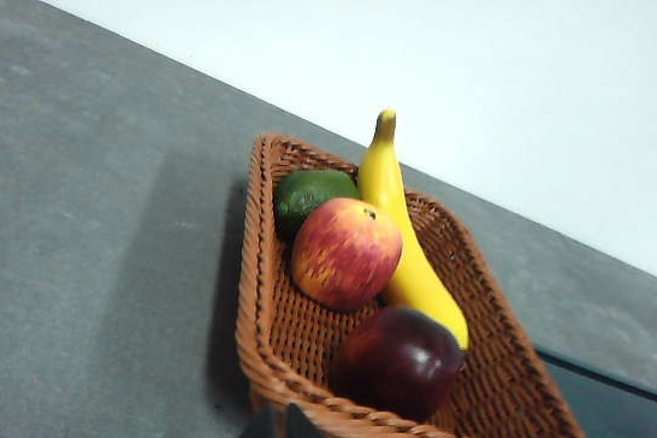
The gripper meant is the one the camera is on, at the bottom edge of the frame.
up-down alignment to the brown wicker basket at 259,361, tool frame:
0.037 m down
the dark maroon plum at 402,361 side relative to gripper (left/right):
right
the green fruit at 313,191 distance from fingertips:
0.291 m
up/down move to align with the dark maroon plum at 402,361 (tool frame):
0.060 m down
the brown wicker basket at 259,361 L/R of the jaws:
left
